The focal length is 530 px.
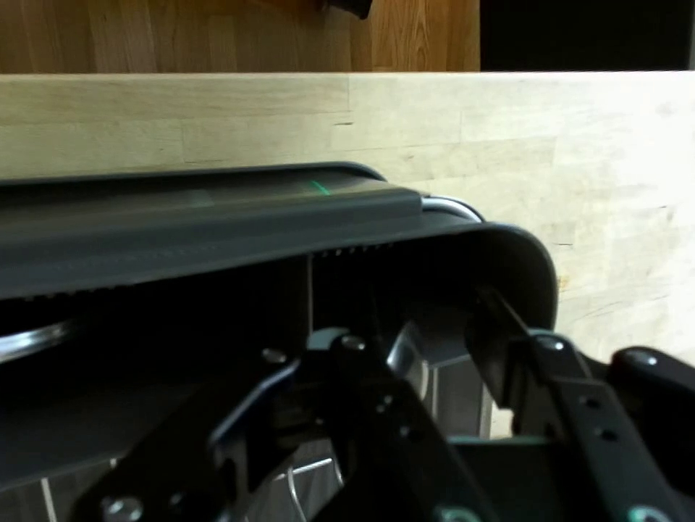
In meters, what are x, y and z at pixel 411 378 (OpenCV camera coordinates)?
(0.022, 0.042, 0.188)

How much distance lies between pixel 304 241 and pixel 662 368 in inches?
3.78

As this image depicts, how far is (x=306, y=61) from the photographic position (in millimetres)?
1215

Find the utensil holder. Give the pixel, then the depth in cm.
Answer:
(144, 263), 14.4 cm

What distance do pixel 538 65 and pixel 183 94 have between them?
4.213ft

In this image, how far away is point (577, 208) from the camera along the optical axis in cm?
44.2

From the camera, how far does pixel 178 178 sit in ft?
0.756

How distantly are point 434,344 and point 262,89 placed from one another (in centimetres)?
16.9

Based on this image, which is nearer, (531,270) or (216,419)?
(216,419)

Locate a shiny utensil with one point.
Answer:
[407,357]

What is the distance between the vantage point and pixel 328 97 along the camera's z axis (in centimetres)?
30.8

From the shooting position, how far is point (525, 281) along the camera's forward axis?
0.215 metres

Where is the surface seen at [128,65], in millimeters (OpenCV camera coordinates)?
(-438, -391, 1044)

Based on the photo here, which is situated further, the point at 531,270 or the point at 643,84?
the point at 643,84

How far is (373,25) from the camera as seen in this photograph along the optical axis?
4.171ft

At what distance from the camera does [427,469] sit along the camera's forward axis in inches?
3.08

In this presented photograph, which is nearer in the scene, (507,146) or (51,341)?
(51,341)

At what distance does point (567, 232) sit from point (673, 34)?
92.5 cm

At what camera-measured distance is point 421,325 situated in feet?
0.730
